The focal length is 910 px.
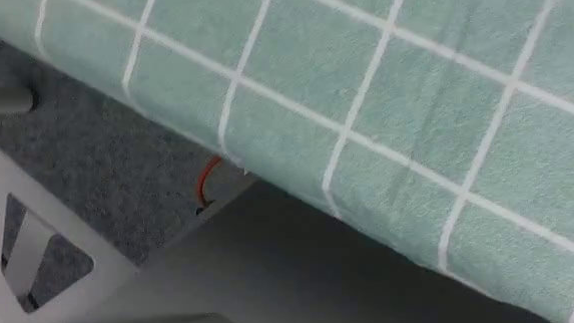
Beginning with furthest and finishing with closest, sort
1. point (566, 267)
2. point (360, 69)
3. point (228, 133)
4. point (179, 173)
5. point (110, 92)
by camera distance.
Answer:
point (179, 173)
point (110, 92)
point (228, 133)
point (360, 69)
point (566, 267)

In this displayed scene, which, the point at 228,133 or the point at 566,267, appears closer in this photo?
the point at 566,267

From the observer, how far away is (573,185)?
0.28 m

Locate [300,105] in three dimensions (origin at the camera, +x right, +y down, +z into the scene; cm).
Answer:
(0.5, -2.0, 32.6)

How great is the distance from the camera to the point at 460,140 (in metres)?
0.30

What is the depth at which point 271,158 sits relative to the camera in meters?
0.34

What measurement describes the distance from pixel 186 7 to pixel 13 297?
277mm

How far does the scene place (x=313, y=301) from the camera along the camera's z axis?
647mm

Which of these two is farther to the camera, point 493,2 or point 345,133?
point 345,133

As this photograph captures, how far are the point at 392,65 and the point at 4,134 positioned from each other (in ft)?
4.12

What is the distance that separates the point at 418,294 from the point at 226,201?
0.17m

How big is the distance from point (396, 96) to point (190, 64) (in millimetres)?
84

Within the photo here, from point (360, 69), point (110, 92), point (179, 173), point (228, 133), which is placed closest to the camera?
point (360, 69)

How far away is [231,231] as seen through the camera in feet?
2.30

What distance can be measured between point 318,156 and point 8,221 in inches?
12.77

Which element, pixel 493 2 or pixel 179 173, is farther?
pixel 179 173

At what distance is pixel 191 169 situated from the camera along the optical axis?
1294 mm

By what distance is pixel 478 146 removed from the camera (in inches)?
11.63

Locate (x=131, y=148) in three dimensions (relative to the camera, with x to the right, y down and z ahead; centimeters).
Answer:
(-22.8, -1.8, 134.9)

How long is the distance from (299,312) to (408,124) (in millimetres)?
350

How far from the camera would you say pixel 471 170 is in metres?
0.30

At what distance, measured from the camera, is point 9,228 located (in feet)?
1.92

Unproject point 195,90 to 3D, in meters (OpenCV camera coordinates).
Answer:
(-0.035, -0.027, 0.347)
